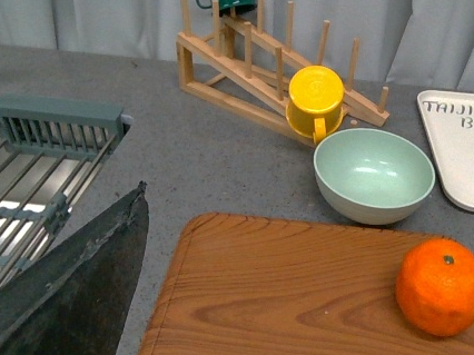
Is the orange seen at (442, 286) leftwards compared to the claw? No.
